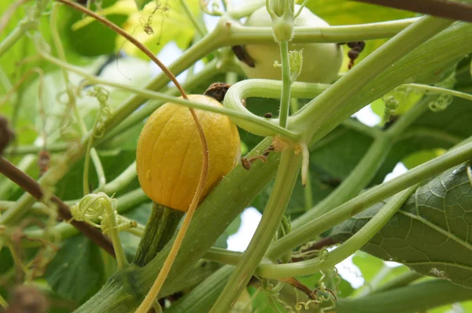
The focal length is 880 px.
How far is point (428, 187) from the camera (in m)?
0.583
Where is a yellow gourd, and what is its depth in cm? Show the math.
Pixel: (184, 152)
Edges: (145, 193), (222, 105)
Span in pixels = sqrt((222 - 145)**2 + (193 - 105)**2) = 117 px
Real span ~ 7.1 cm
Distance = focal length * real span / span in pixels = 880 * 7.1 / 117 = 53.4 cm
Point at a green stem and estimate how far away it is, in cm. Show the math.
Pixel: (179, 101)
Edges: (42, 57), (297, 137)
Span in pixels = sqrt((297 - 42)**2 + (137 - 57)**2) = 267 px
Real span ~ 13.6 cm
Distance = focal length * real span / span in pixels = 880 * 13.6 / 267 = 44.8 cm
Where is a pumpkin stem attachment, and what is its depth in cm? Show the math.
Pixel: (156, 233)
Edges: (138, 265), (171, 208)
Span in pixels = sqrt((171 - 138)**2 + (265 - 208)**2) = 66 px
Real span ~ 4.0 cm
Distance = focal length * real span / span in pixels = 880 * 4.0 / 66 = 53.3 cm
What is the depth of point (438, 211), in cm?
57.4
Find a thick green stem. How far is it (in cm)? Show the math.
Pixel: (318, 32)
Edges: (225, 38), (417, 20)
Span in pixels = sqrt((417 - 225)**2 + (38 - 20)**2) = 193 px
Real span ~ 12.4 cm
Distance = focal length * real span / span in pixels = 880 * 12.4 / 193 = 56.5 cm
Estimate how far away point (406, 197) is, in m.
0.584
